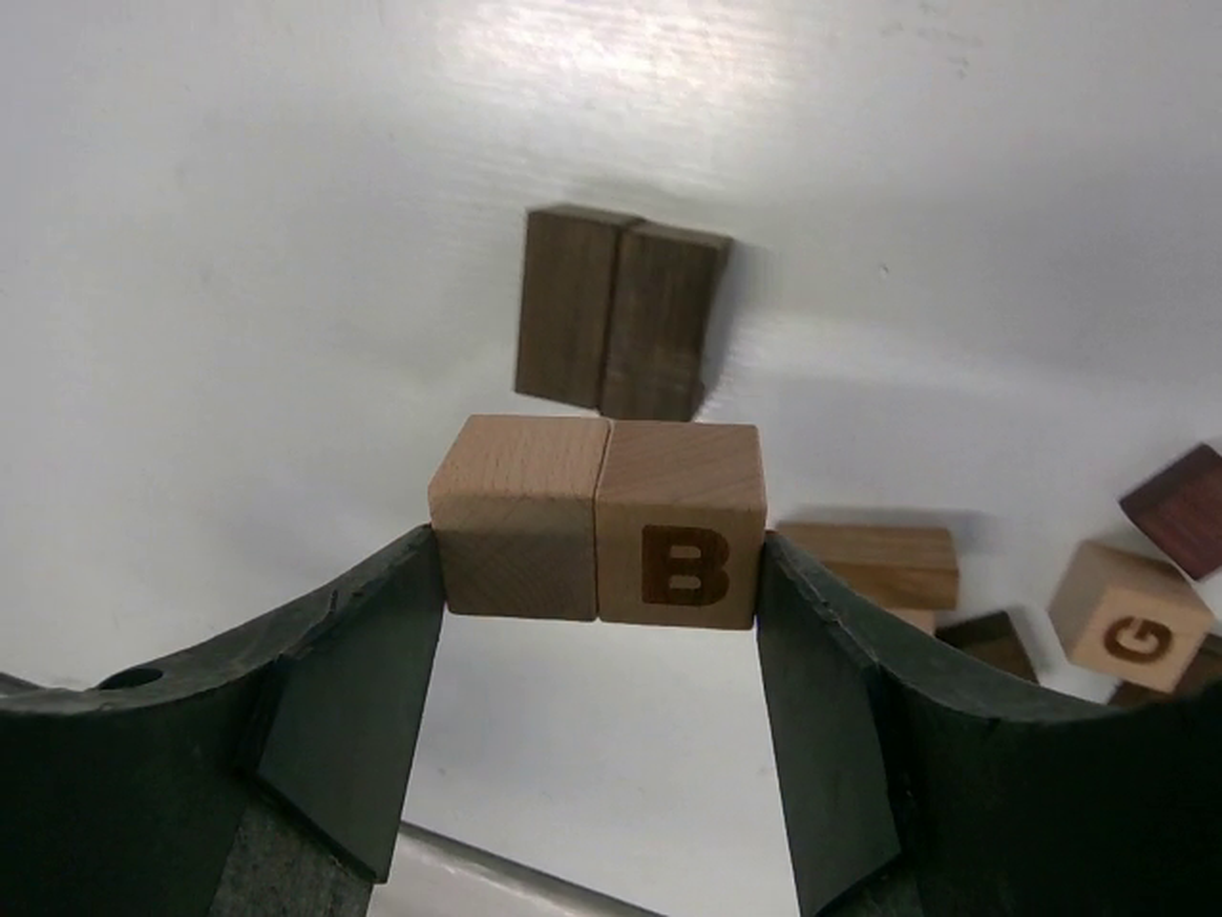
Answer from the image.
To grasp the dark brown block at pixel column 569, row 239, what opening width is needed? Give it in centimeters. 2.9 cm
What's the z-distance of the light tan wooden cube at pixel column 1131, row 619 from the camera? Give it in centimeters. 22.1 cm
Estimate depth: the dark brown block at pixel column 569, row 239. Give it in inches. 8.9 in
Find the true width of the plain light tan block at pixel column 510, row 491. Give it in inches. 1.2 in
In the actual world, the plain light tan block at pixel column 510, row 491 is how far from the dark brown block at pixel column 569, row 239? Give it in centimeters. 11.3 cm
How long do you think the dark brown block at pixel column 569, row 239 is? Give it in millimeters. 60 mm
